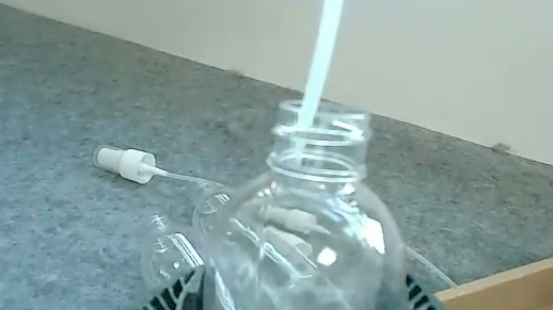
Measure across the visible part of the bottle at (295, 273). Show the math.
True size ≈ 4.6 cm
Endpoints: (210, 267), (404, 281)
Apparent size = sqrt((404 - 210)^2 + (281 - 267)^2) = 195 px
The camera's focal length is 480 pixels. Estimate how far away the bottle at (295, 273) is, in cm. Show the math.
Distance = focal length * true size / apparent size = 480 * 4.6 / 195 = 11.3 cm
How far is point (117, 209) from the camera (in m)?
0.328
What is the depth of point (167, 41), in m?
0.543
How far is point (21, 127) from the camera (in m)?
0.399
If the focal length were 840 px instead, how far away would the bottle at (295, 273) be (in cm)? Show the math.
Distance = focal length * true size / apparent size = 840 * 4.6 / 195 = 19.8 cm
